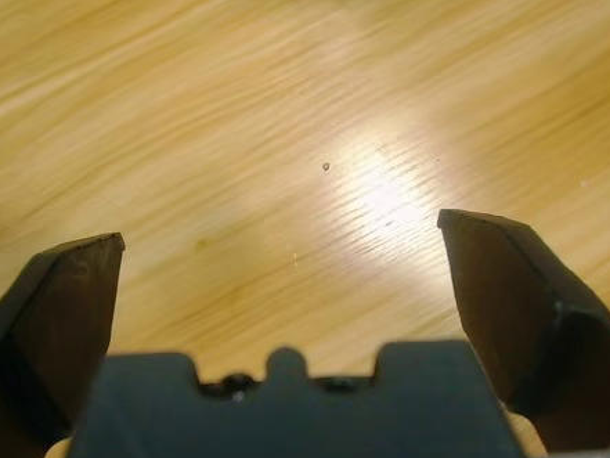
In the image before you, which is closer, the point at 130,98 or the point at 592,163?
the point at 130,98

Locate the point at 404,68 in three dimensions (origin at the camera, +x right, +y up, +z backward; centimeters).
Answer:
(5.0, 8.0, -21.7)

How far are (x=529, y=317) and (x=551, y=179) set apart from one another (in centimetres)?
18.8

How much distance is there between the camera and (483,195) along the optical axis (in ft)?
0.760

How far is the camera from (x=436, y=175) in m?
0.225

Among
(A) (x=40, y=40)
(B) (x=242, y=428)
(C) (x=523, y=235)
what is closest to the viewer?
(B) (x=242, y=428)

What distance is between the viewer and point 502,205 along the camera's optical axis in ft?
0.771

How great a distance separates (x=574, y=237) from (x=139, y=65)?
25.0 cm

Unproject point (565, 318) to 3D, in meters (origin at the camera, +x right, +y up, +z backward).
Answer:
(0.045, -0.016, -0.074)

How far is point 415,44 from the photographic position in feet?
0.714

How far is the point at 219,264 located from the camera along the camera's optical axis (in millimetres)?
201

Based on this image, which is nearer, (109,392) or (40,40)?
(109,392)

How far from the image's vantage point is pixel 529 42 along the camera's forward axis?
23.2 cm

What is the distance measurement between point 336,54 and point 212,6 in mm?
62

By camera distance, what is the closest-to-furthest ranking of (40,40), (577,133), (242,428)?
(242,428) → (40,40) → (577,133)

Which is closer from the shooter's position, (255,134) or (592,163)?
(255,134)

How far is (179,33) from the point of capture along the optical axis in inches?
7.52

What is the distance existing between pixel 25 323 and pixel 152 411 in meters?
0.041

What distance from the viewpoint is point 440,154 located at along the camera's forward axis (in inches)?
8.85

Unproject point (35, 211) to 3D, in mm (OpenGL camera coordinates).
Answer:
(-123, 8, -180)

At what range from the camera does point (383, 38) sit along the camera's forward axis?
0.214 metres

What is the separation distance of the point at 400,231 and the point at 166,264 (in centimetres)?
12.2

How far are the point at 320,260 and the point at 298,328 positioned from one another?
3.7 cm
